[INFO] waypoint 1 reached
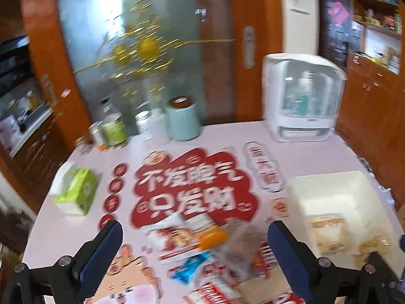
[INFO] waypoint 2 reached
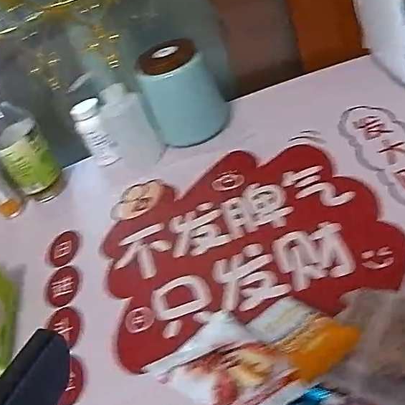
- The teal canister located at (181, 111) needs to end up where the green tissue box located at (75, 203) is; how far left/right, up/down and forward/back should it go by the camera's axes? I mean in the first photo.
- 27.1 cm left, then 27.4 cm down, then 15.8 cm back
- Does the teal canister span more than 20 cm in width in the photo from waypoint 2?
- no
